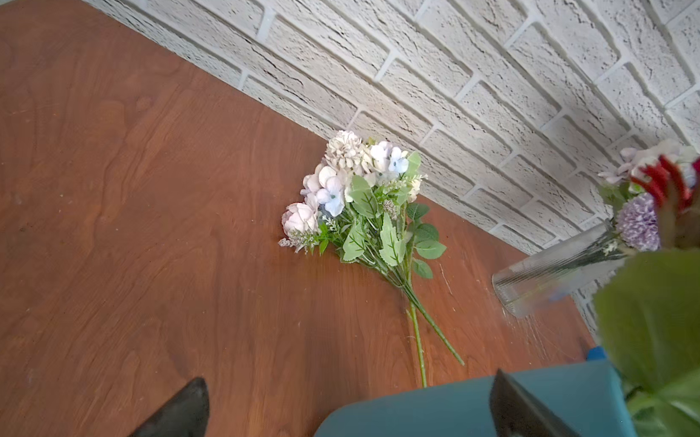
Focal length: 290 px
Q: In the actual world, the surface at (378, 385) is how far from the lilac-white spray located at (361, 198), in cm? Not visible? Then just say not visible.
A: 18.8
